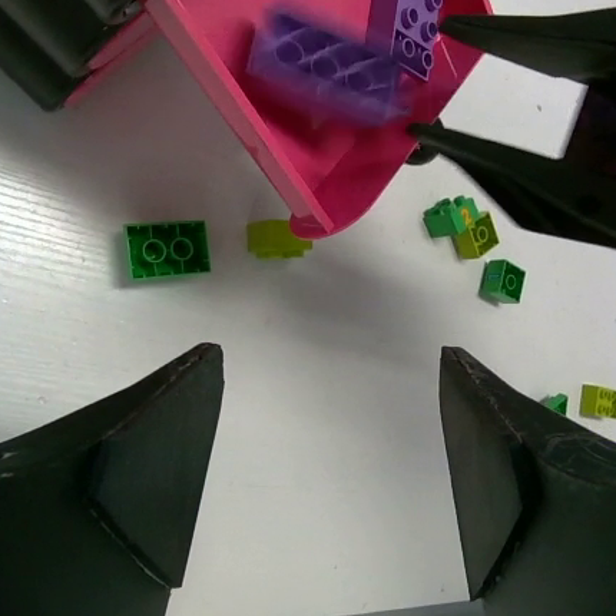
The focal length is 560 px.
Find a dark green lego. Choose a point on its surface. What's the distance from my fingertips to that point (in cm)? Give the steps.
Where the fingertips would meet: pixel (328, 358), depth ≈ 14.9 cm
Dark green lego: pixel (164, 249), depth ≈ 31.9 cm
Ahead = object depth - fingertip depth = 31.9 - 14.9 = 17.0 cm
Right of the fingertips ≈ -10.0 cm
Down from the fingertips ≈ -4.2 cm
Distance = √(ahead² + right² + down²) = √(17.0² + (-10.0)² + (-4.2)²) = 20.2 cm
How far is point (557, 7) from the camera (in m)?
0.59
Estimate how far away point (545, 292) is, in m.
0.58
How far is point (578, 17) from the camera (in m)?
0.20
